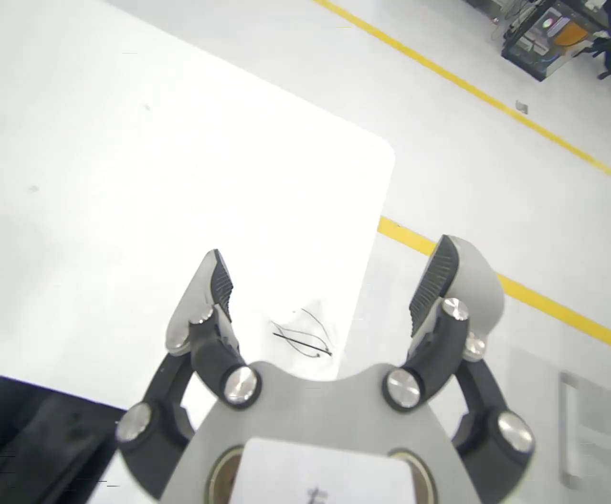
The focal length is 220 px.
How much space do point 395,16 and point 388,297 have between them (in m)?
2.26

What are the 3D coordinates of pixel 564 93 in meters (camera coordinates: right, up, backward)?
(2.337, 1.384, -2.055)

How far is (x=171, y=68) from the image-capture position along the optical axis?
43.0 centimetres

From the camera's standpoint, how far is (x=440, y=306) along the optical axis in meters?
0.08

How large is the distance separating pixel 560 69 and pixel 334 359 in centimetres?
356.6

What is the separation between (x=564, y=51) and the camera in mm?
1892

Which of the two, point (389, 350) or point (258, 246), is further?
point (389, 350)

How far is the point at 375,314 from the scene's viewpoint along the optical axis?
1045mm

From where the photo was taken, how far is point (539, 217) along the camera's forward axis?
1495 mm

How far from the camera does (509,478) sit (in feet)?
0.17

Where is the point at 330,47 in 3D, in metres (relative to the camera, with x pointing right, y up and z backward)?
(0.048, 1.341, -1.511)

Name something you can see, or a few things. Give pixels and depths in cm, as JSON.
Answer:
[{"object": "rounded white table", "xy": [142, 143], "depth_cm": 37.4}]

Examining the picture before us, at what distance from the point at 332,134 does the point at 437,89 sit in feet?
5.62

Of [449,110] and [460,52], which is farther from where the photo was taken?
[460,52]

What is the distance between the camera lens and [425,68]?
1684mm

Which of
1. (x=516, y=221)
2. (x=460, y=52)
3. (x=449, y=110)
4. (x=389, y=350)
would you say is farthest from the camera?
(x=460, y=52)

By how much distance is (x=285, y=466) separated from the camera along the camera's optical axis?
0.143ft

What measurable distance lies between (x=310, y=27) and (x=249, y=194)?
1.80 m
